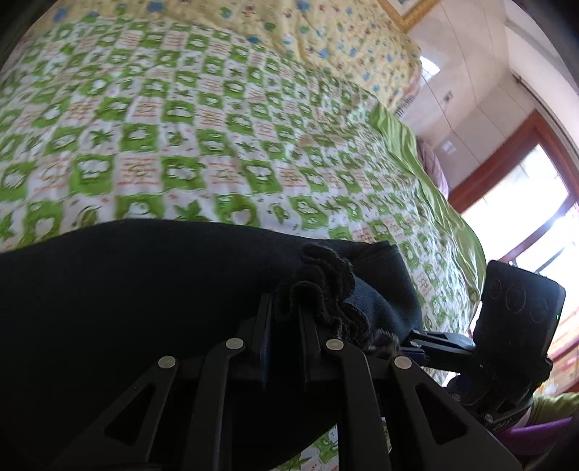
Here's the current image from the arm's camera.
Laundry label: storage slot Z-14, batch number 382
The green-and-white patterned bed quilt at (217, 145) and the point at (250, 104): which is further from the camera?
Answer:
The point at (250, 104).
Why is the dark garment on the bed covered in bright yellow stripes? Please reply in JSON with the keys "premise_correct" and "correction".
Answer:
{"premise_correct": false, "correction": "The dark garment has no bright yellow stripes; it looks plain."}
Compared with the point at (215, 243), is the point at (311, 126) farther from the camera? (Y/N)
Answer:
Y.
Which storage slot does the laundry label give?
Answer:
The label gives storage slot Z-14.
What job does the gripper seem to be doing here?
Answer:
It seems to be handling a piece of clothing laid out on a bed, perhaps to fold or tidy it.
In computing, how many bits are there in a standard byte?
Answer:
Eight bits
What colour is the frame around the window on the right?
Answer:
The window frame is a reddish brown.
